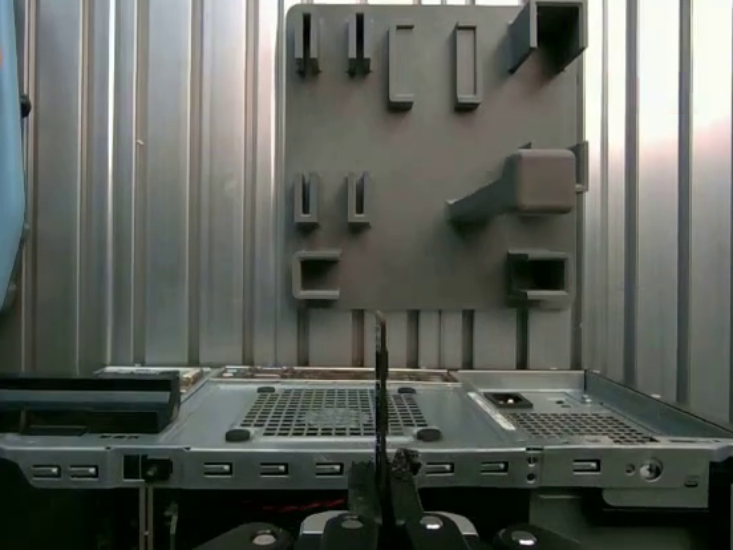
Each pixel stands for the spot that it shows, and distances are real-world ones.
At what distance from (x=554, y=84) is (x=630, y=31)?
7.3cm

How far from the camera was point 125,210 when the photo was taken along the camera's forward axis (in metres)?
0.370

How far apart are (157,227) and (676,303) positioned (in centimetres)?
38.1

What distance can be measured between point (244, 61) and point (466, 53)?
15.7 cm

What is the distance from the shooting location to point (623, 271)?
0.389 m

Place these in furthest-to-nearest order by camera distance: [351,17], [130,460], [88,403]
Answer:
[351,17] > [88,403] > [130,460]

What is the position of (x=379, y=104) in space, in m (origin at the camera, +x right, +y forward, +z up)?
(0.009, 0.371, 0.121)

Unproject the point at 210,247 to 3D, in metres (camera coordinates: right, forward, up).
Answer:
(-0.112, 0.373, 0.019)

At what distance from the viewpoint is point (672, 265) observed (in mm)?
390

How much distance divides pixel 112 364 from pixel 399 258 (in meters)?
0.219

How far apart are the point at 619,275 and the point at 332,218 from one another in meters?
0.213

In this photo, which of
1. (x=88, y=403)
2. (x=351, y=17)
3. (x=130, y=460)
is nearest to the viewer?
(x=130, y=460)

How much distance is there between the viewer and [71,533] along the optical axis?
12.94 inches

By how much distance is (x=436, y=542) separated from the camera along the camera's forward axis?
0.344ft

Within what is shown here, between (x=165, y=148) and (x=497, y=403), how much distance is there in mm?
286

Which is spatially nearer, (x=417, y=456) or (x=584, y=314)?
(x=417, y=456)

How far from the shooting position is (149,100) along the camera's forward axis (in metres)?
0.370

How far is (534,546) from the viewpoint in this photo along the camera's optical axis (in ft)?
0.347

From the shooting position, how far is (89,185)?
0.370m

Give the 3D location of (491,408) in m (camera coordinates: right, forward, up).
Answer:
(0.065, 0.275, -0.069)

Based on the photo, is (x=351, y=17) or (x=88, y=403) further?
(x=351, y=17)

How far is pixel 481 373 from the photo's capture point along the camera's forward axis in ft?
1.222

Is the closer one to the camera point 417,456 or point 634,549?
point 417,456
